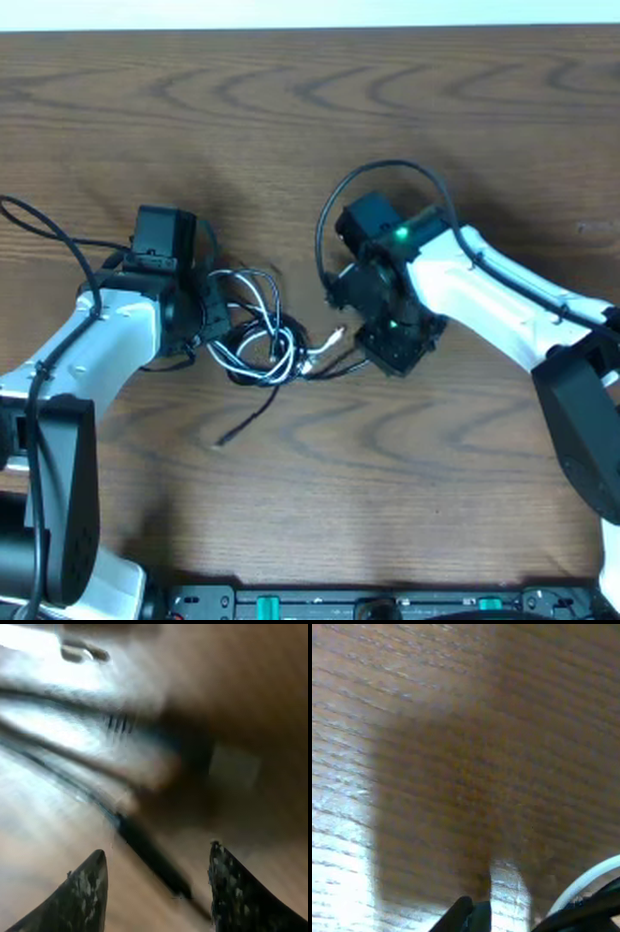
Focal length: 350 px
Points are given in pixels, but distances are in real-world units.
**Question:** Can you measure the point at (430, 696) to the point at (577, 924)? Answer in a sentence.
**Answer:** Taking depth into account, the point at (430, 696) and the point at (577, 924) are 6.7cm apart.

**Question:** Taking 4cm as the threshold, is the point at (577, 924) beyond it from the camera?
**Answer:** Yes.

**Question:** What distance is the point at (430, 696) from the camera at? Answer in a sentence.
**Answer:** Judging by eye, the point at (430, 696) is 9.0cm from the camera.

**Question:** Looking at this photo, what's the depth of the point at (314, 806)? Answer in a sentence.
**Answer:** The point at (314, 806) sits 9.6cm from the camera.

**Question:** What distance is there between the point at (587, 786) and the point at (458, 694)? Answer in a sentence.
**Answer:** In the real scene, the point at (587, 786) and the point at (458, 694) are separated by 4.2cm, point to point.

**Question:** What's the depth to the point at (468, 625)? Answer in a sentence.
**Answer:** The camera's distance to the point at (468, 625) comes out to 8.7cm.

